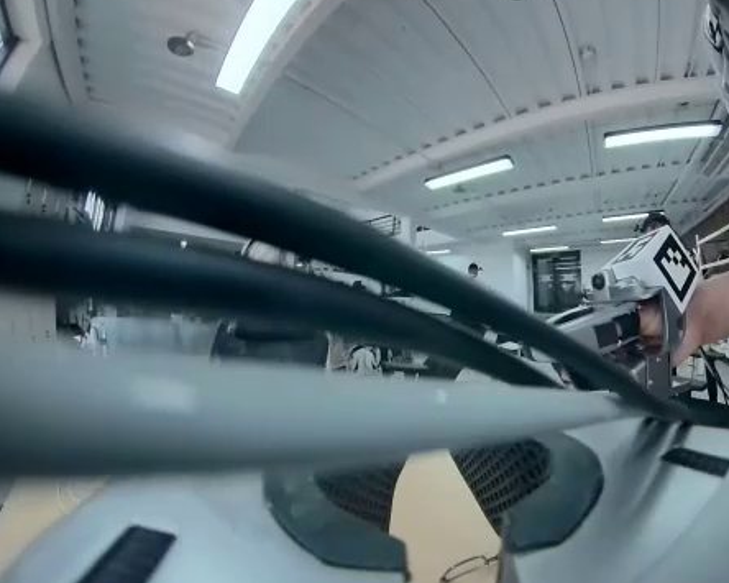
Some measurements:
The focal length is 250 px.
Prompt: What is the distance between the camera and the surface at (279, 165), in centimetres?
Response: 320.1 cm.

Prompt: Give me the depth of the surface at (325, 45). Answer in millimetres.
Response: 1379 mm.

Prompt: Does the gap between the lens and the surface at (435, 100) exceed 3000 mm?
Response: No.

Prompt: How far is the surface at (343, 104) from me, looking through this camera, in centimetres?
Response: 205.7 cm.

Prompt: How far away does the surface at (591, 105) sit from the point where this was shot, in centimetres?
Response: 121.9 cm.

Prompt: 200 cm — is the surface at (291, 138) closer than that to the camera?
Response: No.

